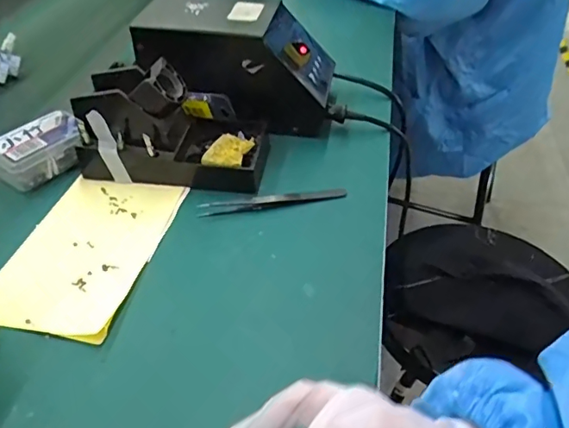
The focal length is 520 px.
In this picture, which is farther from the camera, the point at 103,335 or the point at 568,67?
the point at 568,67

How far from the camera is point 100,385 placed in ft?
1.08

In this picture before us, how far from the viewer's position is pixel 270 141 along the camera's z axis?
513mm

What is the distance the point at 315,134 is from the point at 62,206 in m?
0.25

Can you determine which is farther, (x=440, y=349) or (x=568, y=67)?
(x=568, y=67)

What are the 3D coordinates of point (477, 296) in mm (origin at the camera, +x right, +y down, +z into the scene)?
(257, 110, 693)

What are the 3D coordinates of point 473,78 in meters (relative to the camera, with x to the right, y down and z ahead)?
(0.374, -0.266, 1.027)

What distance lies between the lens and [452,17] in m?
0.96

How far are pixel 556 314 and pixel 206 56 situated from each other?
1.779 feet

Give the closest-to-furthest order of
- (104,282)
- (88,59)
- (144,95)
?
(104,282), (144,95), (88,59)

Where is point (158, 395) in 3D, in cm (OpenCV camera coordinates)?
(-8.0, 11.5, 32.9)

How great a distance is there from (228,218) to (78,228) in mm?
121

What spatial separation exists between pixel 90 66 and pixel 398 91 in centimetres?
64.4

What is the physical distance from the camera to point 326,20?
2.923ft

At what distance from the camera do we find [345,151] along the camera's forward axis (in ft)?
1.68

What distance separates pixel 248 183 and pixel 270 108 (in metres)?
0.10

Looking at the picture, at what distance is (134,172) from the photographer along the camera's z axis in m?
0.47

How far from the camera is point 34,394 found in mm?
322

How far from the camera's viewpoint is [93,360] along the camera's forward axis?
340 mm

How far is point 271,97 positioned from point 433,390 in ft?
1.05

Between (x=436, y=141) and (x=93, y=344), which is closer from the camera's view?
(x=93, y=344)

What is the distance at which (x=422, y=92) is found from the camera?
1084 millimetres

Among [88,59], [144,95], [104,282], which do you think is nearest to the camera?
[104,282]
